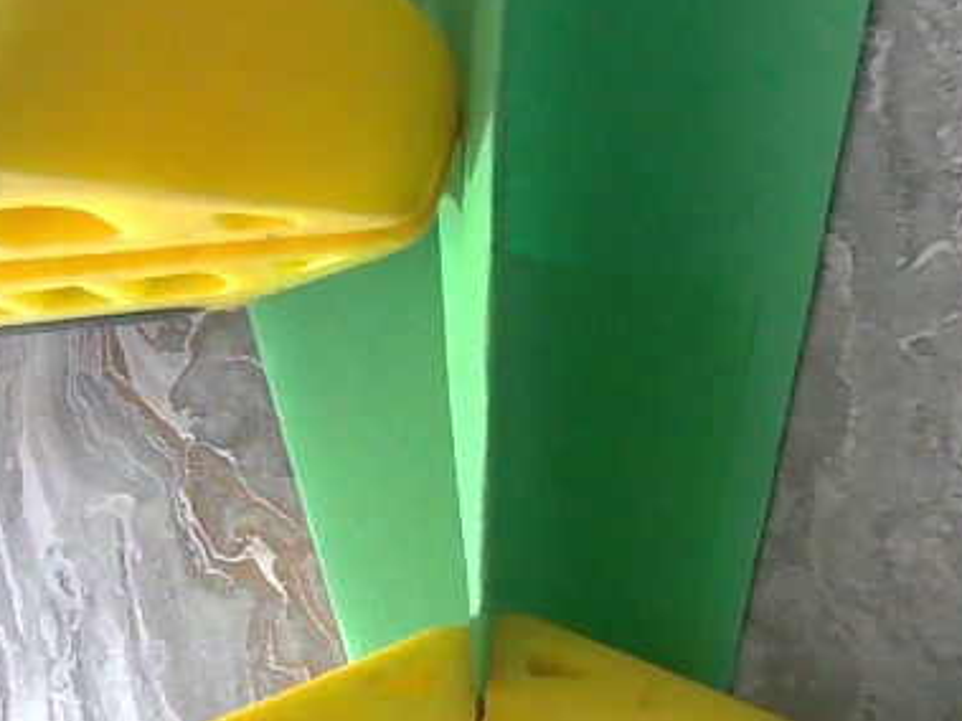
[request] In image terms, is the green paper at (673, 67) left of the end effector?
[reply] no
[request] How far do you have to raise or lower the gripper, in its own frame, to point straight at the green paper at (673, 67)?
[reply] 50 mm up
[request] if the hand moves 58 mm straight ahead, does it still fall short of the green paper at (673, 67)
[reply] no
